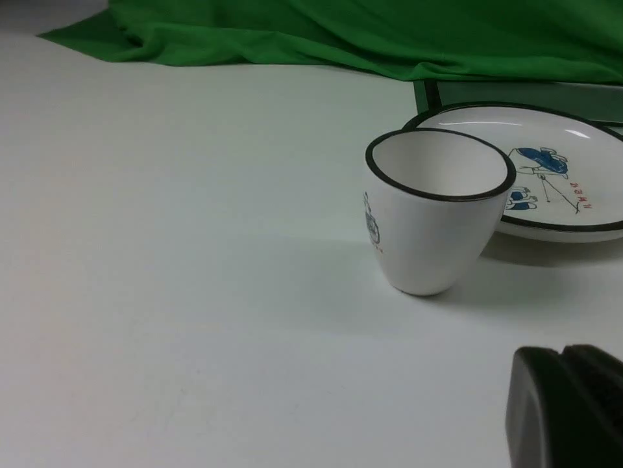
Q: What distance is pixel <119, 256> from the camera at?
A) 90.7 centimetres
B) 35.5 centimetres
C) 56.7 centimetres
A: B
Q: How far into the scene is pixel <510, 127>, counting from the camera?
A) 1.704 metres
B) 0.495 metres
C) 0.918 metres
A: B
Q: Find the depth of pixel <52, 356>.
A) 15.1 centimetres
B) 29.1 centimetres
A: B
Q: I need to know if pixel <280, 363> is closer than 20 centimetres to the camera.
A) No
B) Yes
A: A
